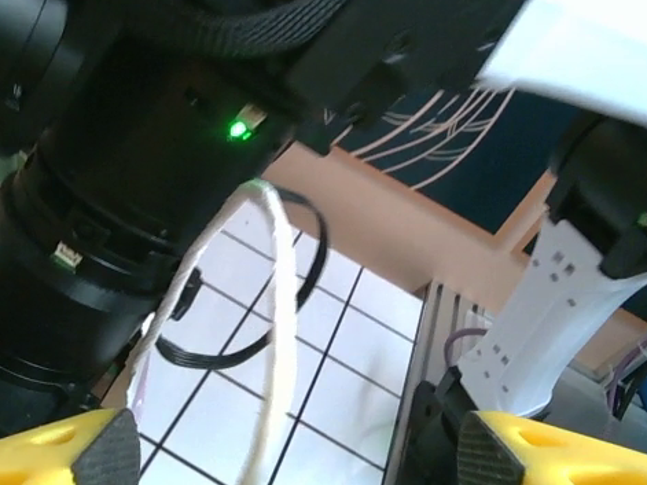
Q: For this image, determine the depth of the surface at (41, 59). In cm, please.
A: 10.3 centimeters
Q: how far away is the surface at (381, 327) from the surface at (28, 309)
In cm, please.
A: 58.5 centimeters
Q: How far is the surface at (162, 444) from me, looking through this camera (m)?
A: 0.459 meters
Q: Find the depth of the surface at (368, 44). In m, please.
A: 0.110 meters
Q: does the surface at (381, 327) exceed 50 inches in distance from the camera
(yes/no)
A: No
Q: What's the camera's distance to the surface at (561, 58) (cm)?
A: 16.5 centimeters
